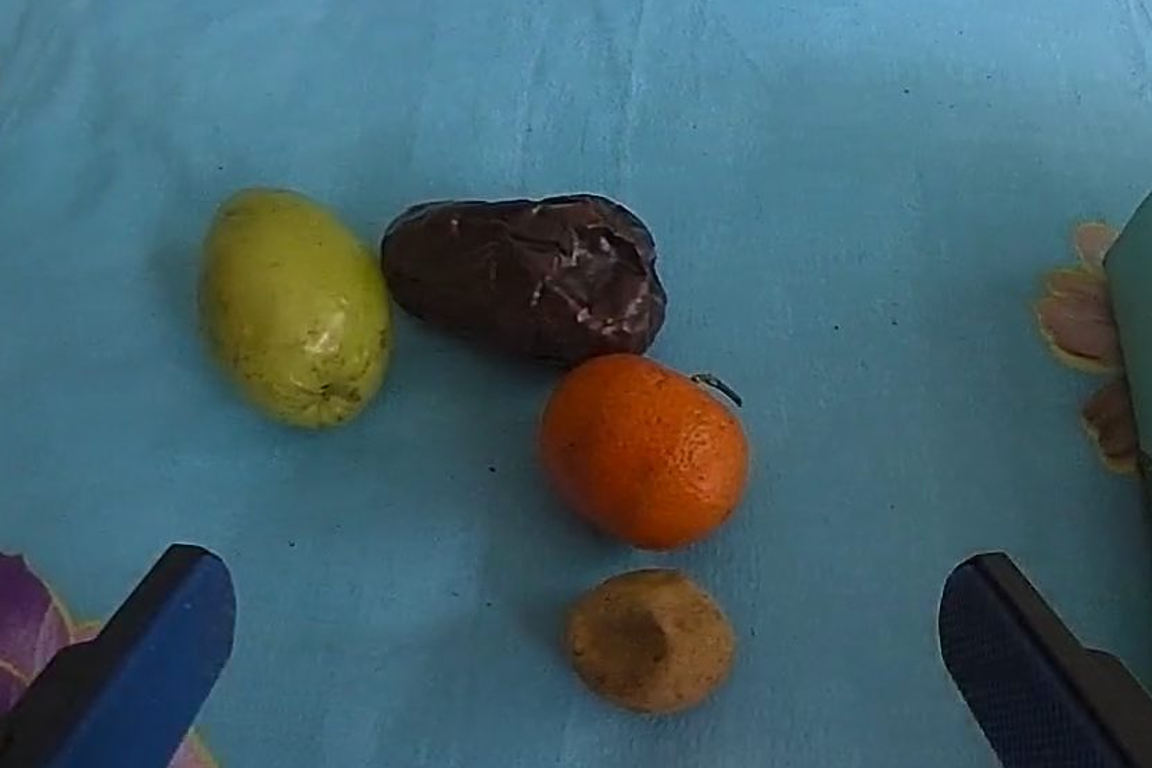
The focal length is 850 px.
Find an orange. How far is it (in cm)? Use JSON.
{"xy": [646, 455], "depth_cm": 12.8}
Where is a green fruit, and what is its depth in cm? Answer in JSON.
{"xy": [291, 298], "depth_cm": 14.3}
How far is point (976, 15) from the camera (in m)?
0.22
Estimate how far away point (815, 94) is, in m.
0.20
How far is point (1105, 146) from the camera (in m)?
0.20
